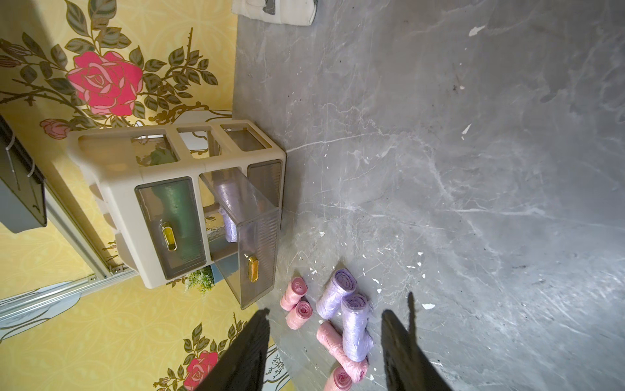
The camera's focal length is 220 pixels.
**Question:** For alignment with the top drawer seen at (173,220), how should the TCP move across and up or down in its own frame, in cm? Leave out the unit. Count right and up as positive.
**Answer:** -22.8, -9.4

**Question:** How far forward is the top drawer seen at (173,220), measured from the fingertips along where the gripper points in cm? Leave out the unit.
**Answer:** 22.2

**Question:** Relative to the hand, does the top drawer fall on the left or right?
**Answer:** left

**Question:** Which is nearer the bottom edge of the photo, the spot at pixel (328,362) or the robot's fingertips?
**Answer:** the spot at pixel (328,362)

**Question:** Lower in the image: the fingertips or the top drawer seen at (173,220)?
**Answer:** the fingertips

